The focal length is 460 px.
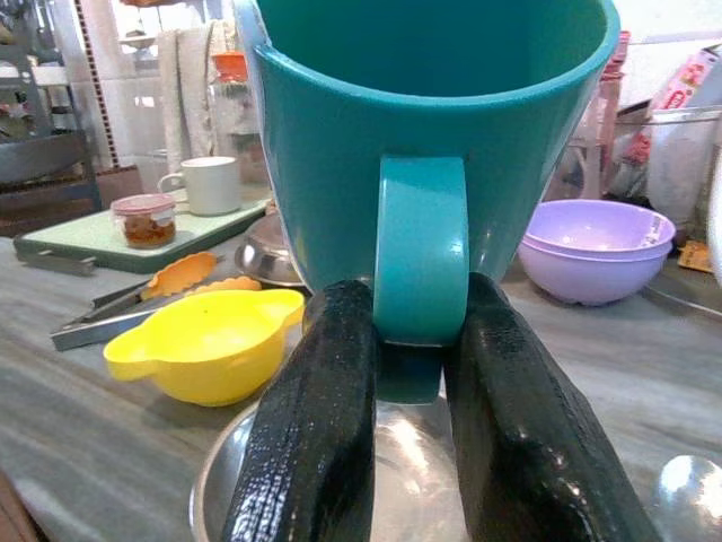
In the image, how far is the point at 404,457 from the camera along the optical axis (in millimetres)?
267

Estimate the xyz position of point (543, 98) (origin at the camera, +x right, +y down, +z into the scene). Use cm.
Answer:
(3.1, -2.8, 7.9)

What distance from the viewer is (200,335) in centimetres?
37.4

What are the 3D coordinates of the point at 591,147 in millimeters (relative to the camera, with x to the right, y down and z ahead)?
(258, -128, 514)

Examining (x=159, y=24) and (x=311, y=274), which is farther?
(x=159, y=24)

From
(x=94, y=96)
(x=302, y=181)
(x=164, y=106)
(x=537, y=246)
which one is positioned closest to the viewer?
(x=302, y=181)

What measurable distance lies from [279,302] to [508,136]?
31.7 cm

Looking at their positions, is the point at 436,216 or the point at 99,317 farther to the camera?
the point at 99,317

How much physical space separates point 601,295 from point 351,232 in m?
0.39

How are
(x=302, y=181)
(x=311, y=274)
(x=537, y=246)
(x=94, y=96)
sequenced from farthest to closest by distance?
1. (x=94, y=96)
2. (x=537, y=246)
3. (x=311, y=274)
4. (x=302, y=181)

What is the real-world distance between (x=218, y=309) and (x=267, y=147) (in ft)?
0.99

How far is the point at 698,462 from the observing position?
0.746ft

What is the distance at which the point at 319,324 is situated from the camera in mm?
74

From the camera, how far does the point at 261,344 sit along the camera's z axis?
12.24 inches

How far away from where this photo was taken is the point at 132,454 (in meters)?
0.29

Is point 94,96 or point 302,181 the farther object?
point 94,96

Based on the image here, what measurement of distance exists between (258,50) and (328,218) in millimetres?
36

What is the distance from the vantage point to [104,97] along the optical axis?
1.37 metres

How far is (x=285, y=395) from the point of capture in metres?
0.06

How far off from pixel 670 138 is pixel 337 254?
23.24 inches

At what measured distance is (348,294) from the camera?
0.08 m

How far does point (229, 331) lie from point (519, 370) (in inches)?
13.53

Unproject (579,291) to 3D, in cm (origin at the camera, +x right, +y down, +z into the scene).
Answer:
(20.3, 2.8, 42.7)
